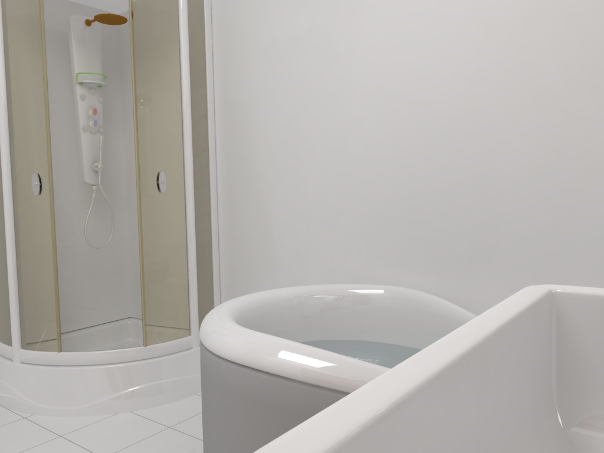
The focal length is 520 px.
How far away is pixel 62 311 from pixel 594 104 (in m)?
2.93

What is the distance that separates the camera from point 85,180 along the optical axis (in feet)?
9.95

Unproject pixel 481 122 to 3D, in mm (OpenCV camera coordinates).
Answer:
(701, -404, 2042)

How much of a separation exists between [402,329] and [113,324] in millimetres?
2033

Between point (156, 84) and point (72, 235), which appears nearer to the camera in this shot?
point (156, 84)

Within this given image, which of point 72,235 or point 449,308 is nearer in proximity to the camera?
point 449,308

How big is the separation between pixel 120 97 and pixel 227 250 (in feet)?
4.35

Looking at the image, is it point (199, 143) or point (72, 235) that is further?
point (72, 235)

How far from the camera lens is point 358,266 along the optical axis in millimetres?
2426

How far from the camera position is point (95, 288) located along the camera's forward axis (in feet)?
10.8

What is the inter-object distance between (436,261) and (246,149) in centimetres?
119

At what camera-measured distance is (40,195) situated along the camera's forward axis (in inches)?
98.4

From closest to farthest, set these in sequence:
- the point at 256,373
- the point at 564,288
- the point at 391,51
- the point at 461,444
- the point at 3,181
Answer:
1. the point at 461,444
2. the point at 564,288
3. the point at 256,373
4. the point at 391,51
5. the point at 3,181

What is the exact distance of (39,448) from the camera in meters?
2.21

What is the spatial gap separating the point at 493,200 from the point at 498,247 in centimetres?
18

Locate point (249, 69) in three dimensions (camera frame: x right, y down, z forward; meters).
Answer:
(-0.27, -0.82, 2.75)

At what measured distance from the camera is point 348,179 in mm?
2428

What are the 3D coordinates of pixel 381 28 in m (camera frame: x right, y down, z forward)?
(0.35, -0.86, 2.27)

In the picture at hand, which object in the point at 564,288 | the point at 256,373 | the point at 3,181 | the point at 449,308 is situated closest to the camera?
the point at 564,288

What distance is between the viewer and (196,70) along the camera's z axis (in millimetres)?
2782

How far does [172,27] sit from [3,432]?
6.82 ft

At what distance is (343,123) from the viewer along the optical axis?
242 cm

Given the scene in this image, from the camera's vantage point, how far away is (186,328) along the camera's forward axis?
9.05 ft
